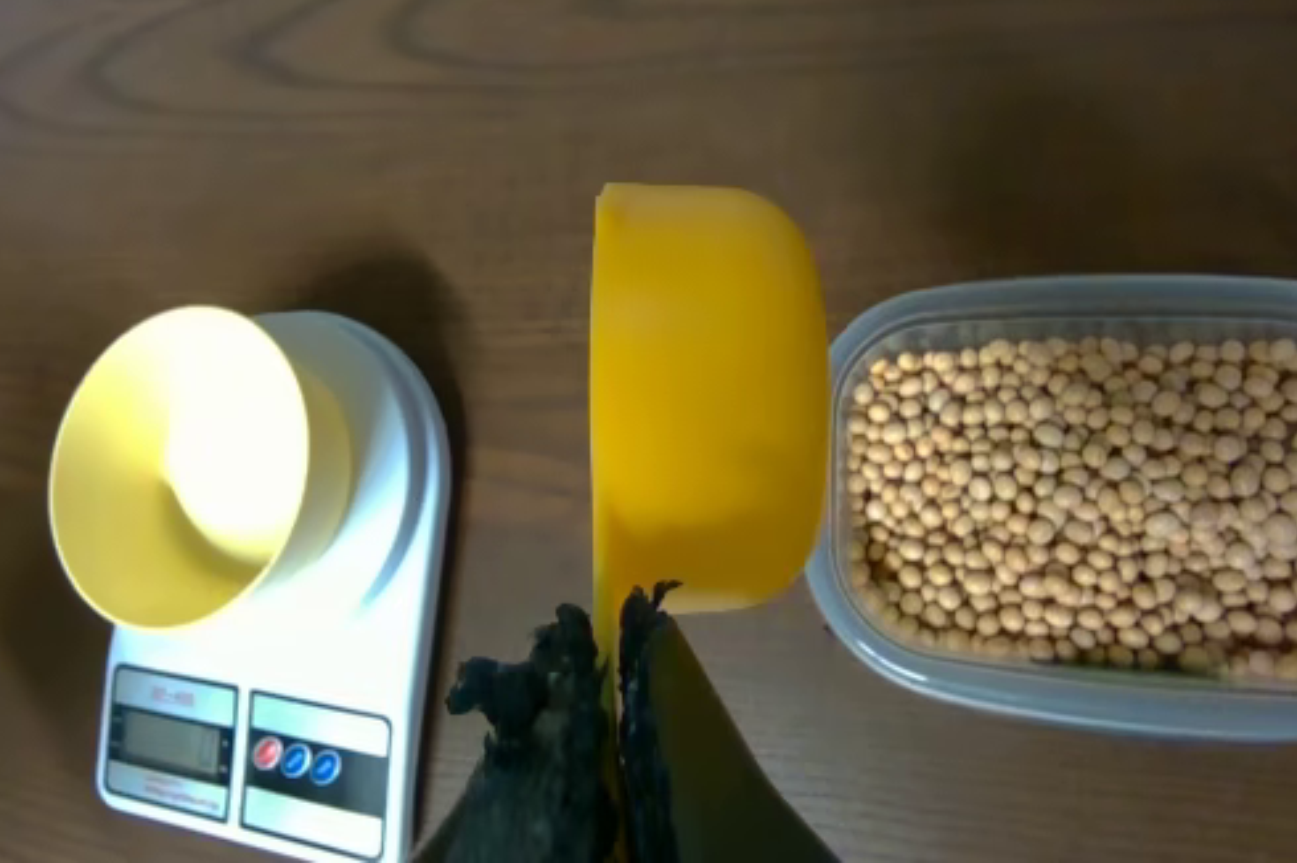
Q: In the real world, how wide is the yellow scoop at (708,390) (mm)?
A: My estimate is 30 millimetres.
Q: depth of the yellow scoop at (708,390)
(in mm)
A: 105 millimetres from the camera.
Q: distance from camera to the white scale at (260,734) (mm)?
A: The camera is 350 millimetres from the white scale at (260,734).
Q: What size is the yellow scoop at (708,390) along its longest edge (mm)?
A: Maybe 56 millimetres.
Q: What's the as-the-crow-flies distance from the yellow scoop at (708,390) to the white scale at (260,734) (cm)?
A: About 32.0 centimetres, straight-line.
